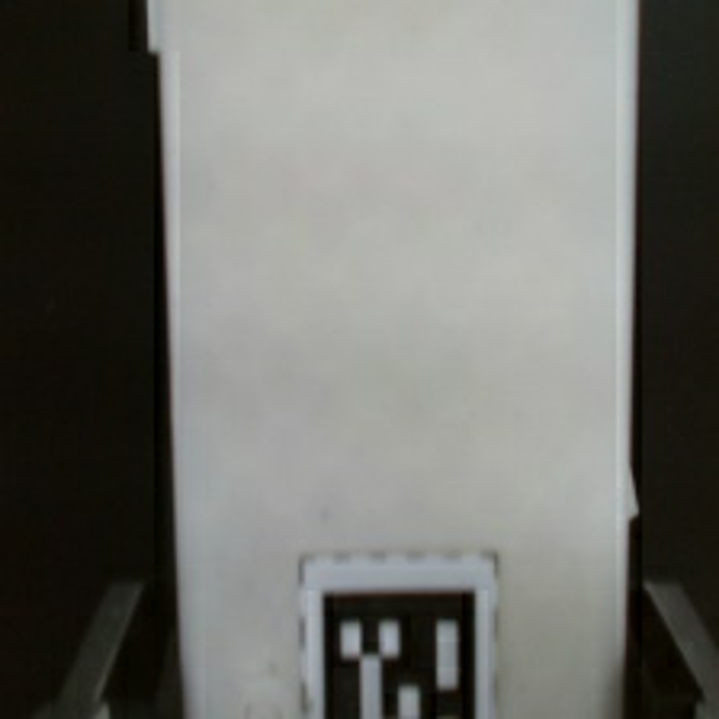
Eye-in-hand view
What depth does the camera see the spot at column 46, row 78 at? Tell me briefly.

22.6 cm or so.

Is the spot at column 17, row 104 less than 30 cm out from the lens?

Yes

what is distance between the spot at column 17, row 104 and the spot at column 46, row 78
Tell me briefly.

The distance is about 1.6 cm.

Range to the spot at column 20, row 117? Tell me briefly.

The camera is 22.9 cm from the spot at column 20, row 117.

